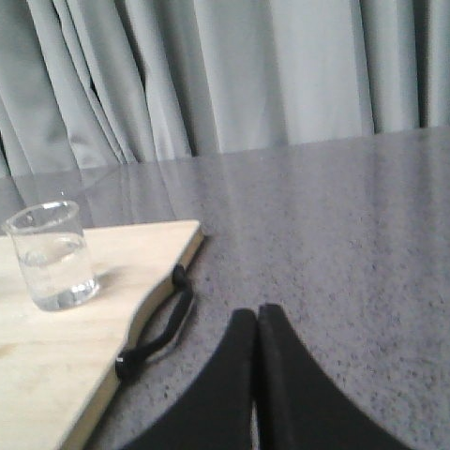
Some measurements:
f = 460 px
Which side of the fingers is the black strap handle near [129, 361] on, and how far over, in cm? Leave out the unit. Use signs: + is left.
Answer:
+7.2
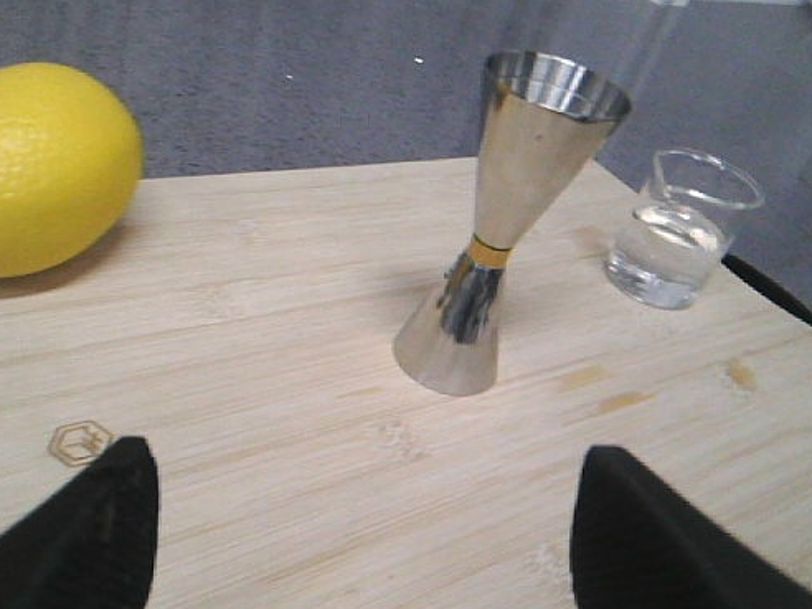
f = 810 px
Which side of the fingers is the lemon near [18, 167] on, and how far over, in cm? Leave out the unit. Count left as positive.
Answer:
+10.9
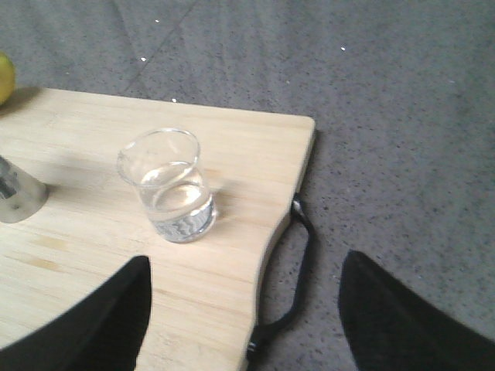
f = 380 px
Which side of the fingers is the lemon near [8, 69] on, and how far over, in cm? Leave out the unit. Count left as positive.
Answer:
+23.0
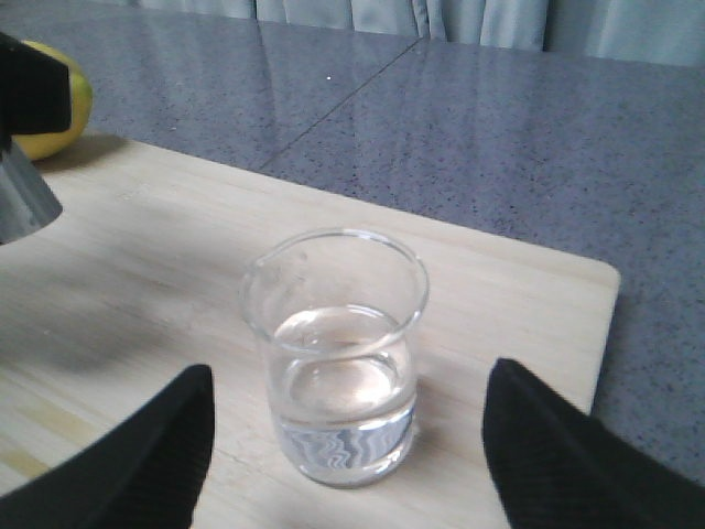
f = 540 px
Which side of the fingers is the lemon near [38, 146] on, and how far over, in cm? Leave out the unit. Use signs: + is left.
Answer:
+17.7
